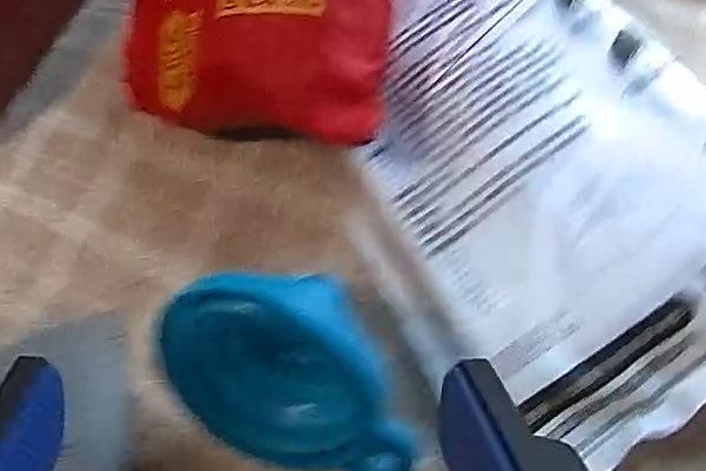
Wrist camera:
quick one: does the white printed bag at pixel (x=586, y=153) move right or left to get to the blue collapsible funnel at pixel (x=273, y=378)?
Left.
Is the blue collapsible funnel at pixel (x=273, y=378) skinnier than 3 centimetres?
No.
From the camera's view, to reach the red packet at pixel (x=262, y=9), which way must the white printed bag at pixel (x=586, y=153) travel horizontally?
Left.
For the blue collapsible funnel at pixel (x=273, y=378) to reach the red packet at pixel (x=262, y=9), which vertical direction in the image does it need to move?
Up.
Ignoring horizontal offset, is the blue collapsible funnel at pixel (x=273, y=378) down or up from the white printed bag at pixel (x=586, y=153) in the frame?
Down.
